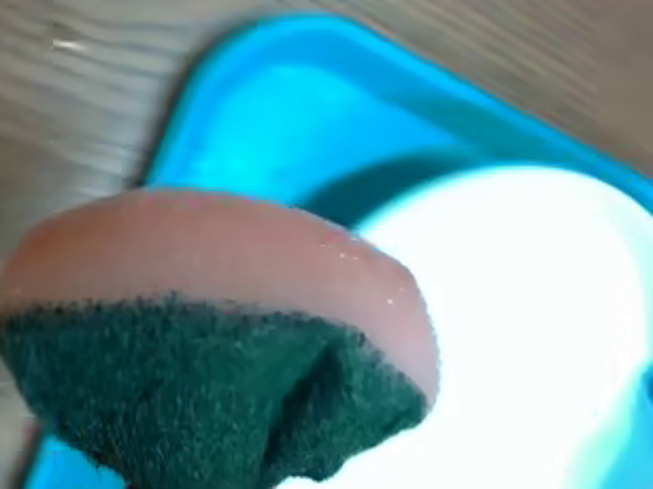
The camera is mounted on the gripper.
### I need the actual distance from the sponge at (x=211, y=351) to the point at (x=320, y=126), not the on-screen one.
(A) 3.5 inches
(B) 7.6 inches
B

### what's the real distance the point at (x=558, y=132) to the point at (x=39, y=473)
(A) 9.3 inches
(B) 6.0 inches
A

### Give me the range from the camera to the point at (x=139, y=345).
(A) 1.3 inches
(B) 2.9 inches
B

